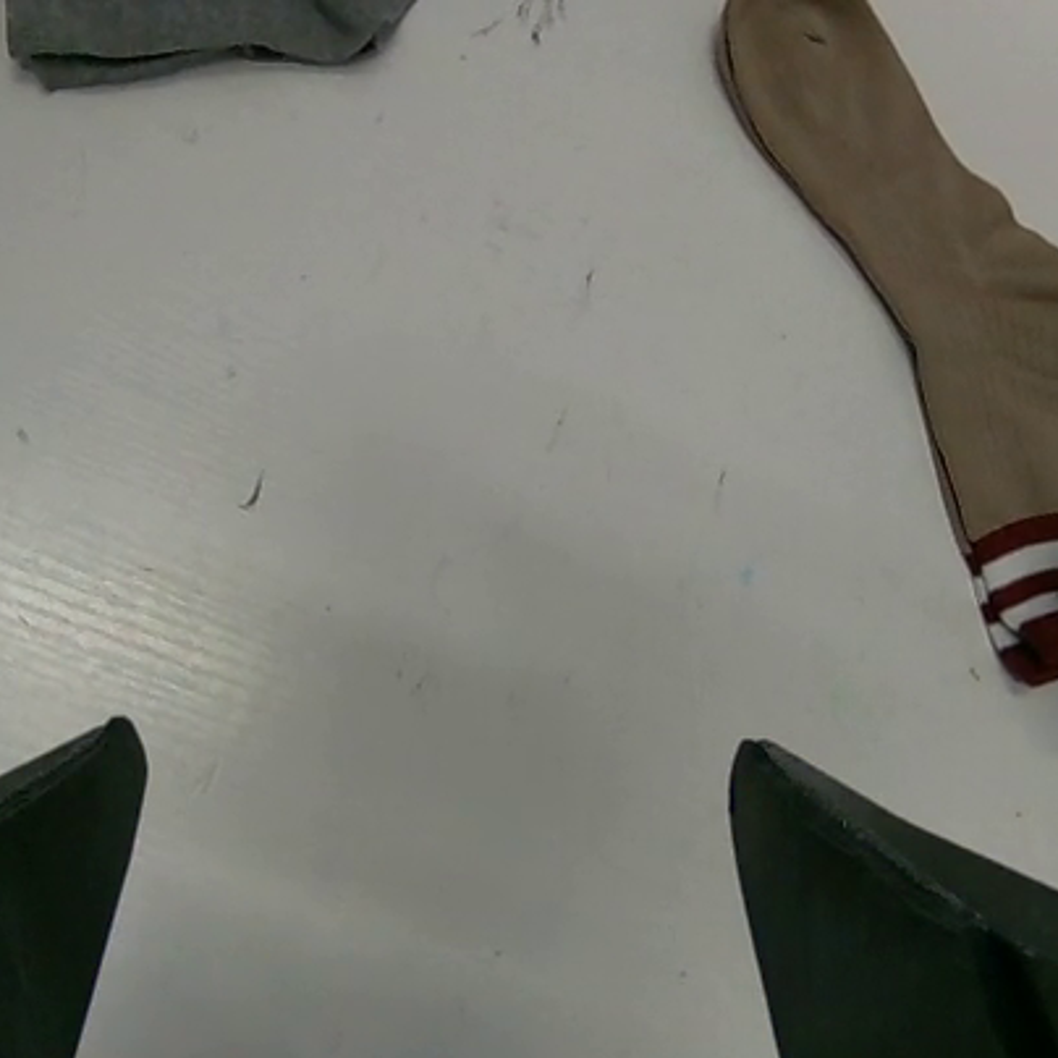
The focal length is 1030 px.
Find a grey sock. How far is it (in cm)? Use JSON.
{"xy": [69, 40], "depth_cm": 31.2}
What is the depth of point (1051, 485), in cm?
40.8
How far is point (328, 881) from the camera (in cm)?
31.1
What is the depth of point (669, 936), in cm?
34.1
